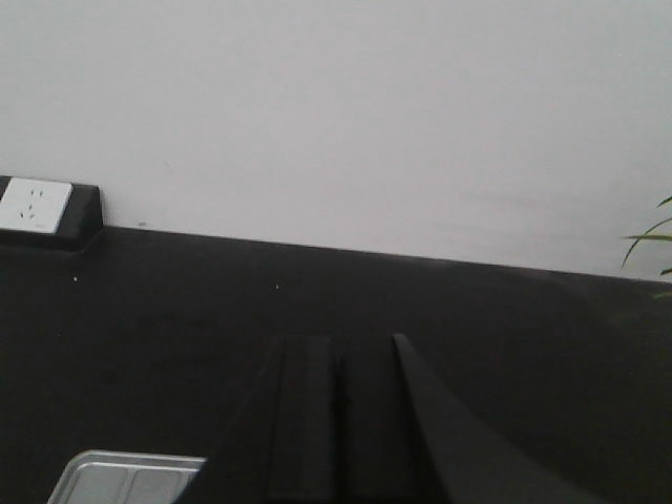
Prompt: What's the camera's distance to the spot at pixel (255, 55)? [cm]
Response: 70.8

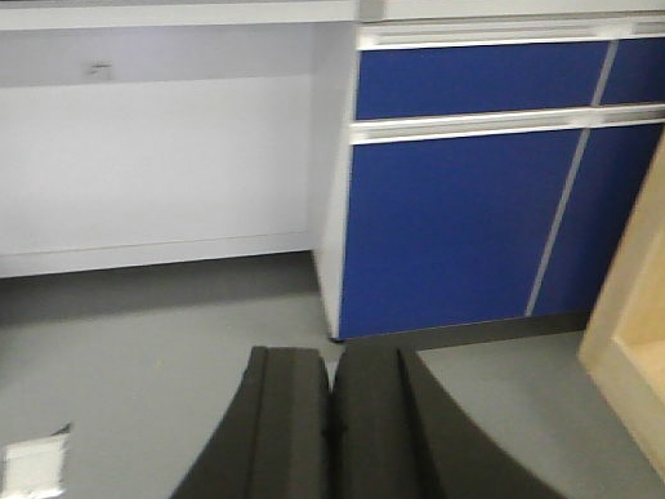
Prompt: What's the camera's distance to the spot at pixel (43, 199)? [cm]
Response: 136.4

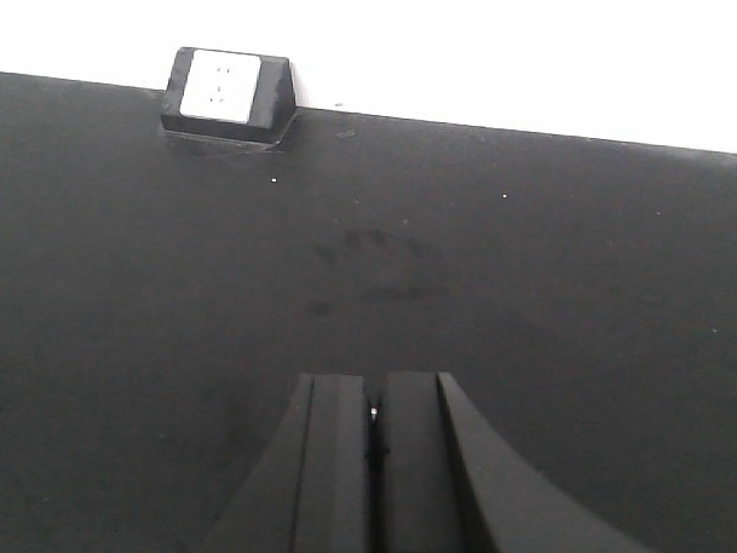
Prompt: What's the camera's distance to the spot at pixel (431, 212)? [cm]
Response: 64.5

